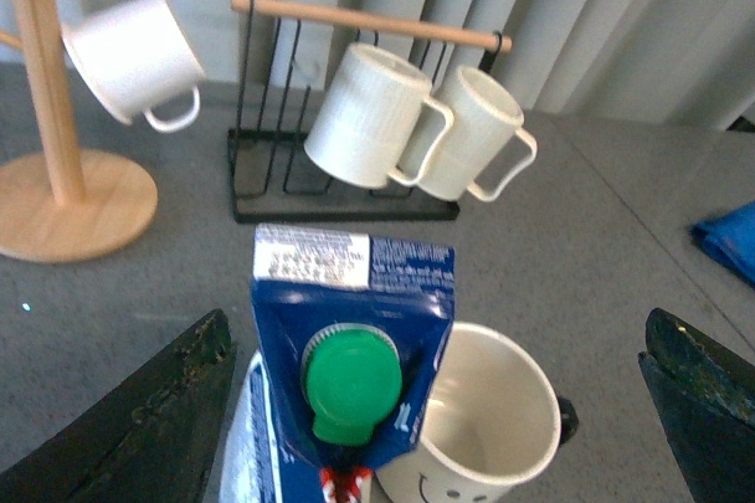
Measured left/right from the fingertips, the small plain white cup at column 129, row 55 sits 17.3 cm left.
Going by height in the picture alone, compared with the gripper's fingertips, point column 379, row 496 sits lower.
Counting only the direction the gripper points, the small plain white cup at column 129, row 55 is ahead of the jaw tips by 24.8 cm.
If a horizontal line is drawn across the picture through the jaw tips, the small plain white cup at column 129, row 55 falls above it.
